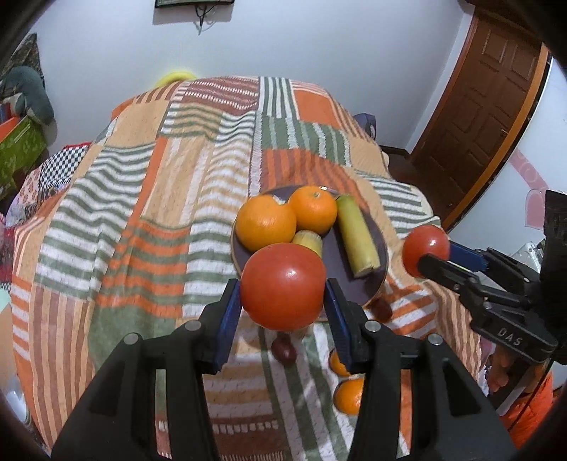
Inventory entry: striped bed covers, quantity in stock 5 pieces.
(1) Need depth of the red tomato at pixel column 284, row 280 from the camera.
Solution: Somewhere near 0.10 m.
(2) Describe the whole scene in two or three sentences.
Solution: A black gripper in the foreground holds a round red item over a bed with a striped, patterned cover. Behind it is a dark plate with orange and green produce, and more small round items lie on the cover. A second black gripper with a red item comes in from the right, near a person's hand, and there is a brown door in the background.
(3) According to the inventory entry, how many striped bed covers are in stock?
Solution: There are 5 pieces in stock.
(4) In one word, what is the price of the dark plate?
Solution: Unknown
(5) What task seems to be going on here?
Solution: Grippers seem to be picking up and moving produce around a plate.
